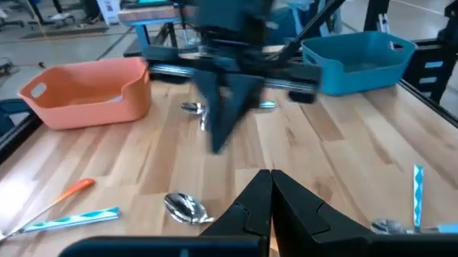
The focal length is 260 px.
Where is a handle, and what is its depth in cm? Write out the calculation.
Pixel: (104, 215)
Opposite edges: (21, 230), (120, 212)
Size in pixels = sqrt((120 - 21)^2 + (230 - 212)^2) = 101 px
True size ≈ 11.2 cm
Depth = focal length * true size / size in pixels = 260 * 11.2 / 101 = 28.8 cm
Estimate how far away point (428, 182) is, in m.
0.33
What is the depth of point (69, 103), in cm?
54.7
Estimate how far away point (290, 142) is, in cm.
41.1
